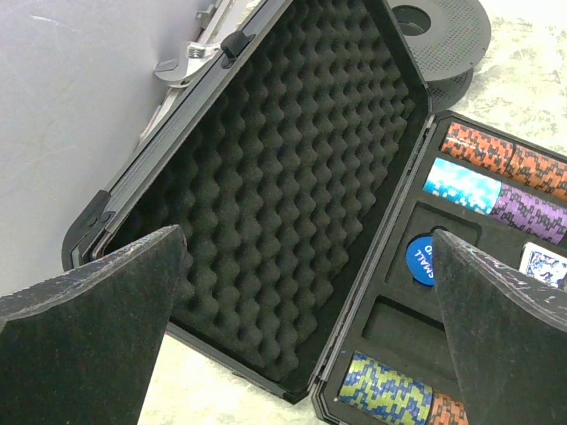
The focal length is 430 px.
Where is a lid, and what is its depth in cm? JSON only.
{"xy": [270, 164], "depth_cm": 32.9}
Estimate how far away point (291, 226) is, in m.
0.348
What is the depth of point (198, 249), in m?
0.286
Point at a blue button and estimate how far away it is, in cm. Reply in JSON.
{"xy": [417, 254], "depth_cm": 41.4}
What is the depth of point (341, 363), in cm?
34.9
